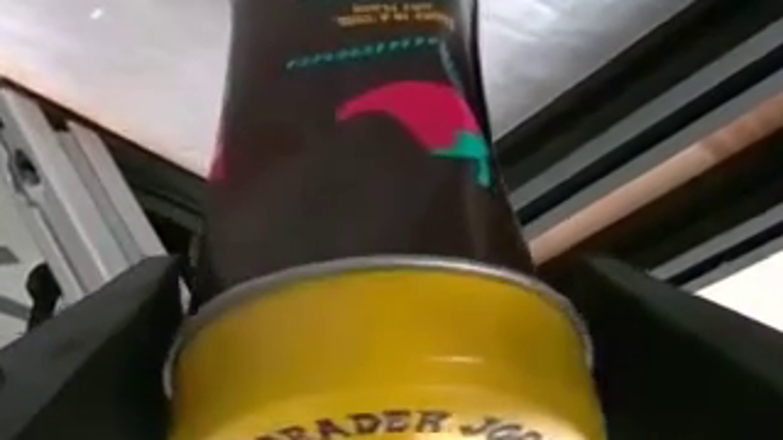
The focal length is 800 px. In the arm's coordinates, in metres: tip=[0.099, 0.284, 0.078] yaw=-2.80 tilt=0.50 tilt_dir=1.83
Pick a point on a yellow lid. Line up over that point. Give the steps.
Yellow lid: pixel (385, 409)
Spot straight below the gripper: (387, 289)
Gap right in the image ~ -0.002 m
Gap up in the image ~ 0.018 m (measured parallel to the ground, though from here the point appears below the landing spot)
Image right, in the arm's axes = (cos(yaw), sin(yaw)) = (cos(-2.80), sin(-2.80)) = (-0.942, -0.335)
Image up, in the arm's axes = (-sin(yaw), cos(yaw)) = (0.335, -0.942)
Move = gap right * image right + gap up * image up = -0.002 * (-0.942, -0.335) + 0.018 * (0.335, -0.942) = (0.008, -0.016) m
Target = tip + move = (0.099, 0.284) + (0.008, -0.016) = (0.107, 0.268) m
Length of the move = sqrt(0.008**2 + (-0.016)**2) = 0.018 m
Lined up already (within 0.02 m)? 0.018 < 0.02, so yes
